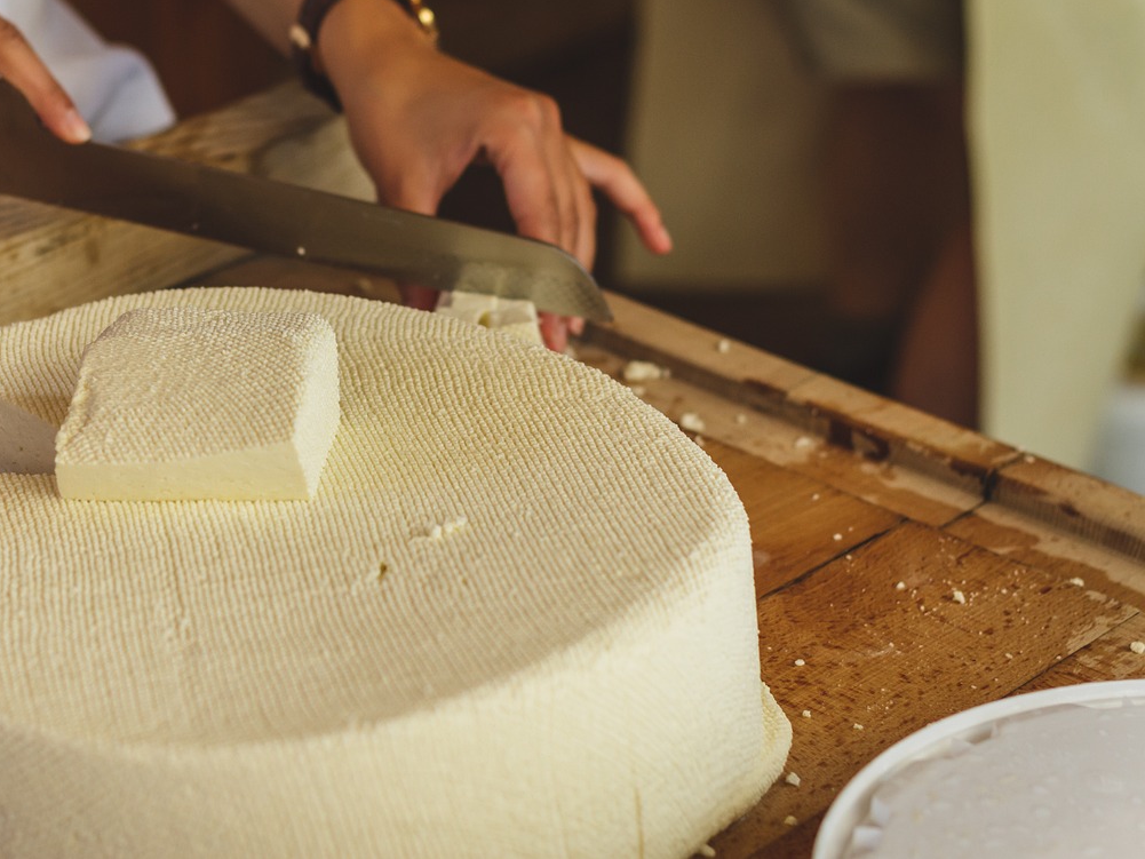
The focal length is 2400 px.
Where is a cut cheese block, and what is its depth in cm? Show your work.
Pixel: (203, 406)
Edge pixels: (58, 432), (334, 383)
Apparent span = sqrt((334 - 58)**2 + (432 - 383)**2) = 280 px
Actual span ~ 9.1 cm
Depth = focal length * actual span / apparent span = 2400 * 9.1 / 280 = 78.0 cm
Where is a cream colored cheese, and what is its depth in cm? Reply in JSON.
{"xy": [276, 626], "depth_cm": 72.6}
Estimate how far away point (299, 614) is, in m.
0.730
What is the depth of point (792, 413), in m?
0.961
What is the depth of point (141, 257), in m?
1.043
